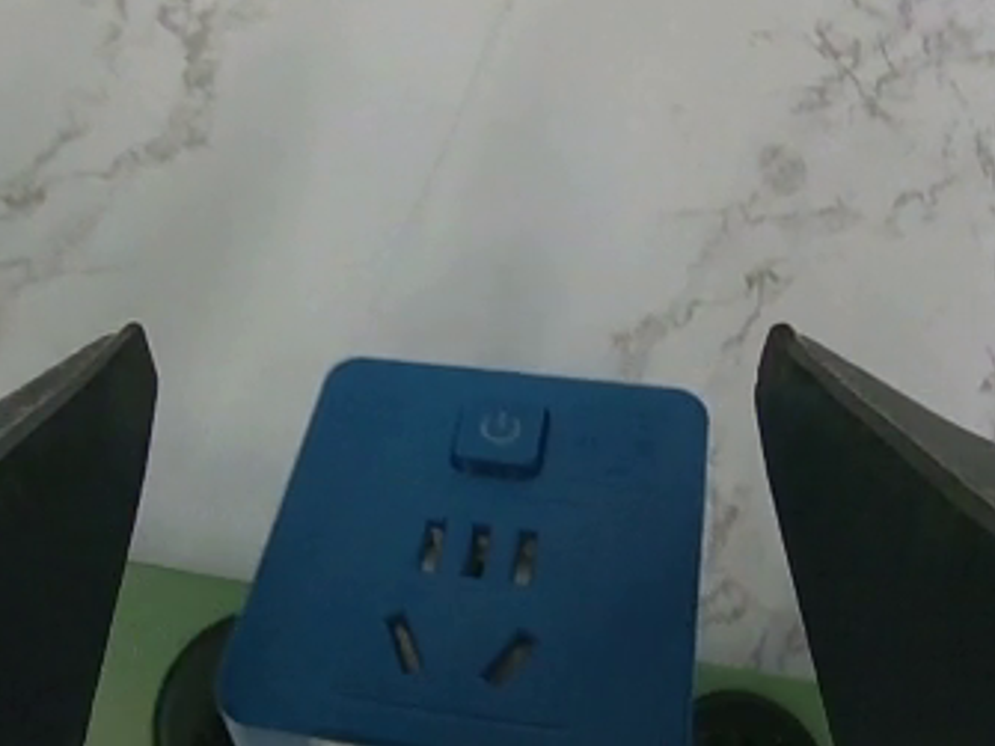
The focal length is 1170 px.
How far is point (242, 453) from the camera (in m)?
0.25
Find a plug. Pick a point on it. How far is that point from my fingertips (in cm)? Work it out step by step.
Where the fingertips would meet: pixel (451, 364), depth ~ 14.9 cm
Plug: pixel (473, 601), depth ~ 14.9 cm
Ahead = object depth - fingertip depth = 14.9 - 14.9 = 0.0 cm
Right of the fingertips ~ 0.3 cm
Down from the fingertips ~ 3.1 cm
Straight-line distance = sqrt(ahead**2 + right**2 + down**2) = sqrt(0.0**2 + 0.3**2 + 3.1**2) = 3.1 cm
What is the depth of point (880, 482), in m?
0.11
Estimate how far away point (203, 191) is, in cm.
26.6
